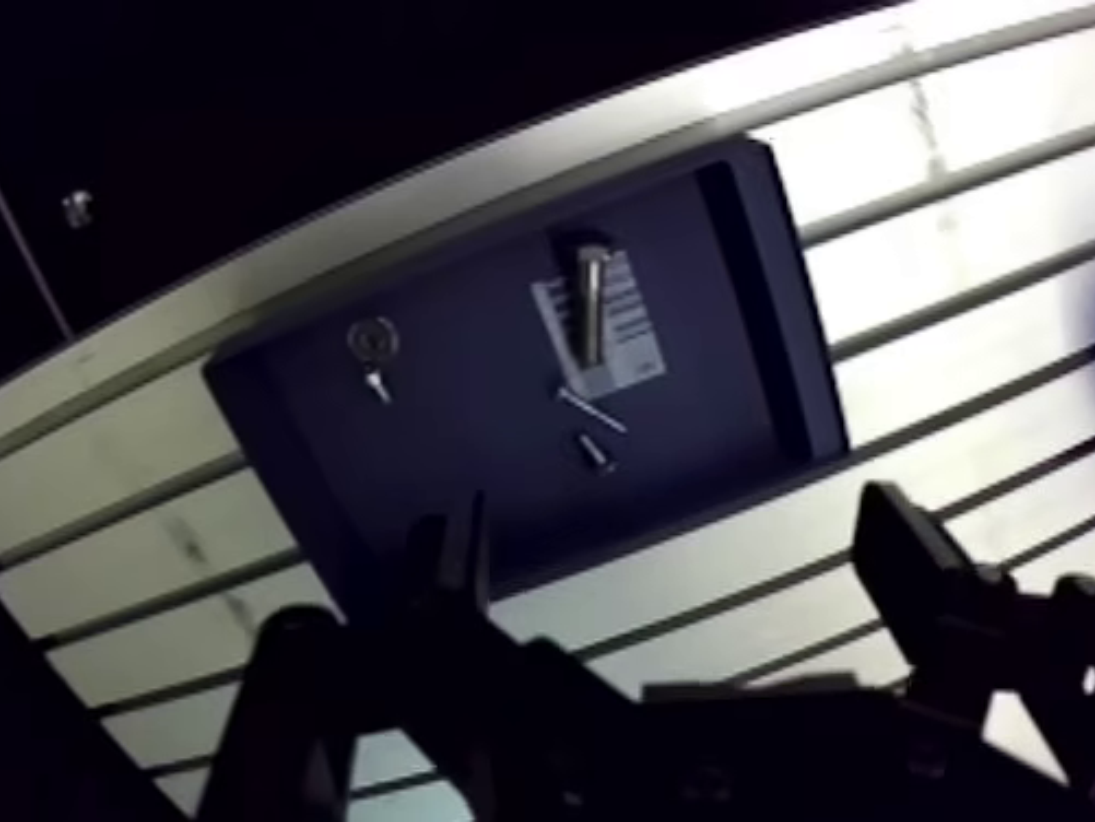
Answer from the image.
The estimated depth of the dark tray located at (368, 464) from the camera is 32 centimeters.
Based on the photo, the length of the dark tray located at (368, 464) is estimated at 21 centimeters.
